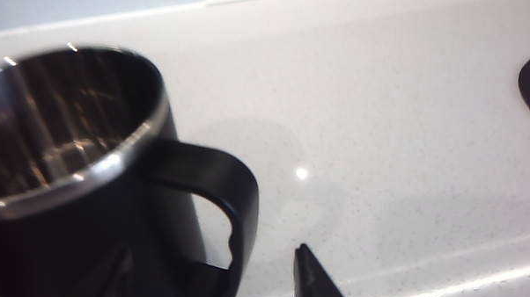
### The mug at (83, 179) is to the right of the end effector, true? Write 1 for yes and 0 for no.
0

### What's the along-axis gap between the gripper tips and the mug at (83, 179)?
Approximately 0.8 inches.

